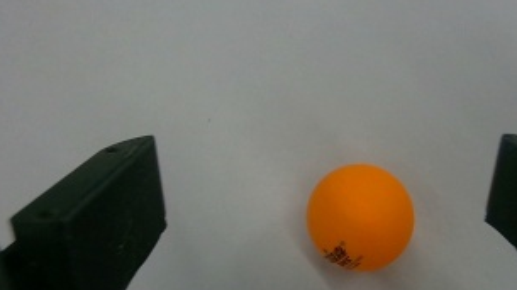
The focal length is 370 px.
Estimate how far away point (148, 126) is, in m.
0.178
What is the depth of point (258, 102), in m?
0.178
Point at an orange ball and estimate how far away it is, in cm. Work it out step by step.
Position in the image: (361, 214)
Endpoints: (307, 217), (412, 217)
Apparent size = 412 - 307 = 105 px
Actual size ≈ 3.7 cm
Distance = focal length · actual size / apparent size = 370 · 3.7 / 105 = 13.0 cm
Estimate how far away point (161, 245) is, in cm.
16.2
